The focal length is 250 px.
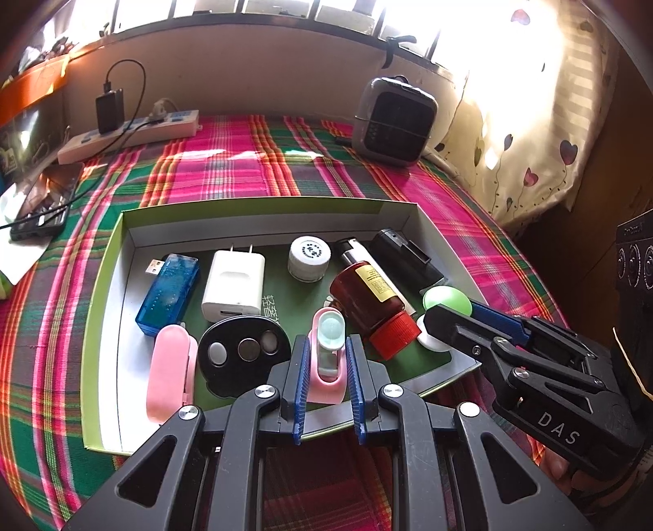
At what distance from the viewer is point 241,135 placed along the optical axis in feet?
1.031

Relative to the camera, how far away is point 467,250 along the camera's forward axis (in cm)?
25.9

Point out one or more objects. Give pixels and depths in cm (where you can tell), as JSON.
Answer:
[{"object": "tray", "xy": [107, 286]}, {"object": "pink clip", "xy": [327, 360], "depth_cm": 11.5}]

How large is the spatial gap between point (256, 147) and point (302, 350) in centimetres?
29.1

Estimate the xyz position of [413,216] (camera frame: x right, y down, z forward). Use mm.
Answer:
(81, -56, 216)

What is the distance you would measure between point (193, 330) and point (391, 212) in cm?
17.9

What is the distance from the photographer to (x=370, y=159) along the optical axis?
13.83 inches

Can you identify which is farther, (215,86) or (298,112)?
(298,112)

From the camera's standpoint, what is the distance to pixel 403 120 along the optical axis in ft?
0.978

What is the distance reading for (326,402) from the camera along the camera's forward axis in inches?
4.39

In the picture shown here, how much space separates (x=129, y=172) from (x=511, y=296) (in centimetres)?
45.8

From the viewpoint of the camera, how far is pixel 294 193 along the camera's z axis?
0.237 m

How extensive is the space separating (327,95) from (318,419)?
0.535 meters

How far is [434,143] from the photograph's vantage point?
51.6cm

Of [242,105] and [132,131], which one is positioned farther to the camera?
[242,105]

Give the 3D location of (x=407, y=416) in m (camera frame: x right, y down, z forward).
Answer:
(0.025, 0.042, 0.065)

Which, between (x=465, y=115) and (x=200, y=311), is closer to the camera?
(x=200, y=311)

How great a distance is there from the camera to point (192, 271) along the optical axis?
134 mm
